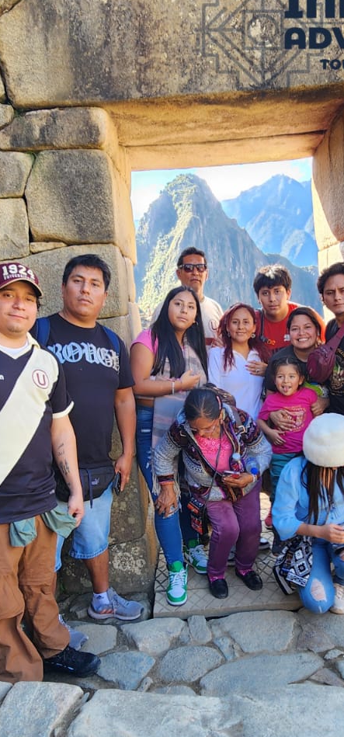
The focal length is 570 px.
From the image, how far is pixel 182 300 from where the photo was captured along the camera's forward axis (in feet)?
9.96

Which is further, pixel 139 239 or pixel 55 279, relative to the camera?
pixel 139 239

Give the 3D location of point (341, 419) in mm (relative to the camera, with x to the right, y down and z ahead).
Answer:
(795, 245, 2601)

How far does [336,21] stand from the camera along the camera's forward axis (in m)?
3.00

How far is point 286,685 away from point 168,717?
1.87 ft

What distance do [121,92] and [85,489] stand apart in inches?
79.3

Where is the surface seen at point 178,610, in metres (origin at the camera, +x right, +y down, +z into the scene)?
(0.04, 1.29, 2.91)

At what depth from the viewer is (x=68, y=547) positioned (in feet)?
10.5

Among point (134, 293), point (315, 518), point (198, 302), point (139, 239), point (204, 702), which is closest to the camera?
point (204, 702)

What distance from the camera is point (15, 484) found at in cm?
231

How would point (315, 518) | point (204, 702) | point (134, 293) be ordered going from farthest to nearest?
point (134, 293) → point (315, 518) → point (204, 702)

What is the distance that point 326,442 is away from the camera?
2552 millimetres

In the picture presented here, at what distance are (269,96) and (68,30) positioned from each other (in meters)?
1.06

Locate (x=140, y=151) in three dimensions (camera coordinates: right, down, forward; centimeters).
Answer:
(-19, -138, 382)

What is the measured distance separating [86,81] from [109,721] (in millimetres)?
2922

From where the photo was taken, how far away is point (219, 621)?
9.19ft

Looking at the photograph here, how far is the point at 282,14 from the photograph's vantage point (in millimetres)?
2997

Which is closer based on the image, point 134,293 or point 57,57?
point 57,57

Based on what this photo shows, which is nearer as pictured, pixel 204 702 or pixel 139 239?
pixel 204 702

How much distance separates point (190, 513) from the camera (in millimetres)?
3143

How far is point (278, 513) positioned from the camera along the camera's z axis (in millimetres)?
2685

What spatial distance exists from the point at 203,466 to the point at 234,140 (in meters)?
2.15

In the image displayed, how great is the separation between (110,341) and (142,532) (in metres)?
1.17
